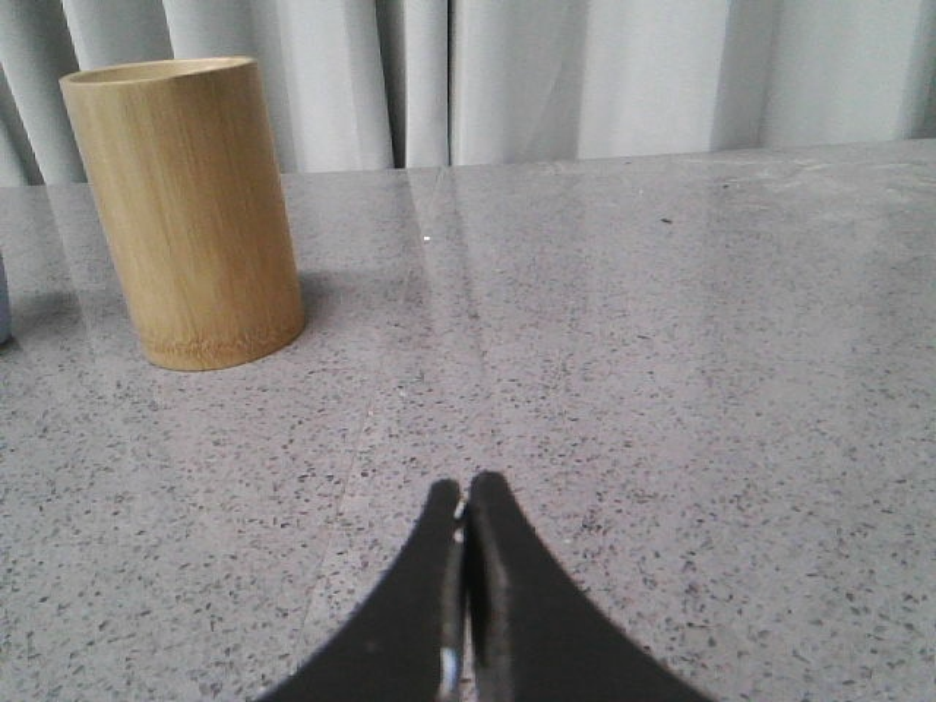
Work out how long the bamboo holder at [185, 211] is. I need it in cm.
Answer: 15.0 centimetres
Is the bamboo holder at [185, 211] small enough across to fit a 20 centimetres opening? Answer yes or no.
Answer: Yes
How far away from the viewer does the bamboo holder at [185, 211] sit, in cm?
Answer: 30.1 centimetres
